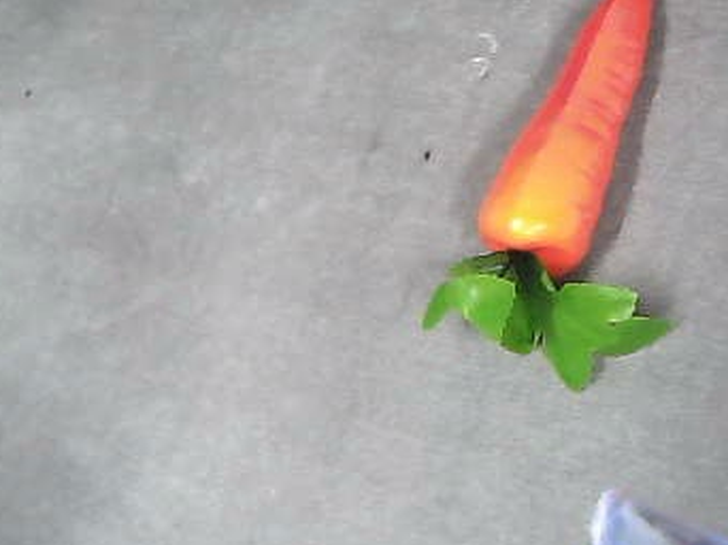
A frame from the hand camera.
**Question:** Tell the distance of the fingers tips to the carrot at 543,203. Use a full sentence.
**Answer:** Distance from the claw tips to the carrot at 543,203 is estimated at 23.8 cm.

